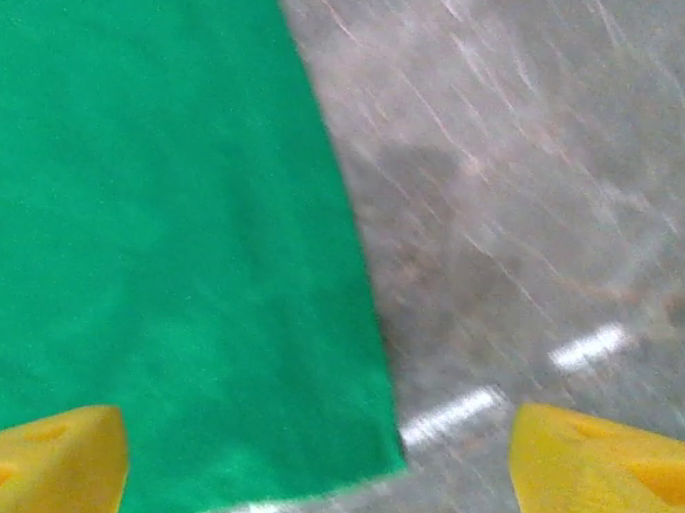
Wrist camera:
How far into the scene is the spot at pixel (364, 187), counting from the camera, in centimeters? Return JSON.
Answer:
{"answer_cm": 15.1}
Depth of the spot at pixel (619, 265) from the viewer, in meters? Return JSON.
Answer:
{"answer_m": 0.147}
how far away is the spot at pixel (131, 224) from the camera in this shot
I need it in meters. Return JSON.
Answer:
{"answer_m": 0.158}
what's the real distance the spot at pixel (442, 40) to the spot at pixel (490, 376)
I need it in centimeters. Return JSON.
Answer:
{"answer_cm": 9.4}
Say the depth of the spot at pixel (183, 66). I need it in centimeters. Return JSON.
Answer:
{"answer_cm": 15.1}
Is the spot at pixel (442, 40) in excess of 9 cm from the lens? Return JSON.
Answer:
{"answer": true}
